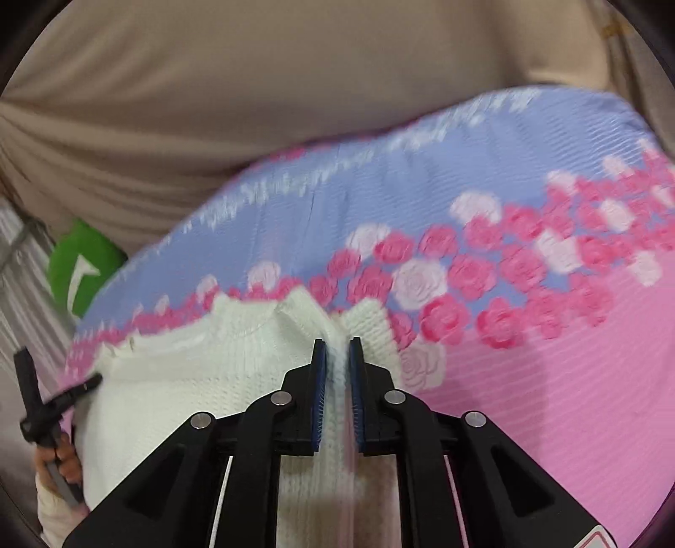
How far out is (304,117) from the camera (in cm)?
31.5

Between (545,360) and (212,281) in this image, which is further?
(212,281)

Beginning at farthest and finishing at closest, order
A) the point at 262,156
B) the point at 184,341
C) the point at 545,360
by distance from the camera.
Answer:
the point at 262,156 → the point at 184,341 → the point at 545,360

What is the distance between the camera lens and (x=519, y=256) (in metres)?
0.13

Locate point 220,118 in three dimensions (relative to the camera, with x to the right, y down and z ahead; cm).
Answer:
(-17.3, -24.1, 30.1)

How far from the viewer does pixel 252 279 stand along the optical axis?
23.9cm

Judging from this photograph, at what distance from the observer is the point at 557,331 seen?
9.9 centimetres

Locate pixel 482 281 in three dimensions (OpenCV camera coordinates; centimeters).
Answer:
(8.4, 0.0, 13.6)

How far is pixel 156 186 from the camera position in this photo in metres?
0.43

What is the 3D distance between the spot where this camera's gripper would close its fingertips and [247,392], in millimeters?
59

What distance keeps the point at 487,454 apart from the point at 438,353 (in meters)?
0.08

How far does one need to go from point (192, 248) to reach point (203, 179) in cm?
21.2

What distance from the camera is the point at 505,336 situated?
113 millimetres

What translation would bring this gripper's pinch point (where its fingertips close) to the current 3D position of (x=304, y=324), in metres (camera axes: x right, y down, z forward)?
(-0.020, -0.012, 0.019)

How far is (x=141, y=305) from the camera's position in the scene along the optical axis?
336 millimetres

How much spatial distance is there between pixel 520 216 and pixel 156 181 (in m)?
0.60

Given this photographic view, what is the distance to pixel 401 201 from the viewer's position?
0.20 meters

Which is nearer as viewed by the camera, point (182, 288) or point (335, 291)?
point (335, 291)

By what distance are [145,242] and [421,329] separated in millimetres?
732

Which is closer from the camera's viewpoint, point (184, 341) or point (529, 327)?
point (529, 327)

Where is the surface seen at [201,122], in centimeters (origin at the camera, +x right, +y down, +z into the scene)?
(-20.7, -24.2, 30.2)

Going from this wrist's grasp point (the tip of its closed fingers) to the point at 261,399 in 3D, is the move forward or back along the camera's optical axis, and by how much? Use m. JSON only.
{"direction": "back", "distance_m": 0.053}

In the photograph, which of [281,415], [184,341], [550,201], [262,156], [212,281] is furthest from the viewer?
[262,156]

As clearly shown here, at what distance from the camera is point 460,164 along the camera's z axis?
19.3 centimetres

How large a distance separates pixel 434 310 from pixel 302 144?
342mm

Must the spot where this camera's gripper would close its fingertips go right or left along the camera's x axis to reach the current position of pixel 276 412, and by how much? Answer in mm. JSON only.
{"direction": "left", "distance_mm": 20}

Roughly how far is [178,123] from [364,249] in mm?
364
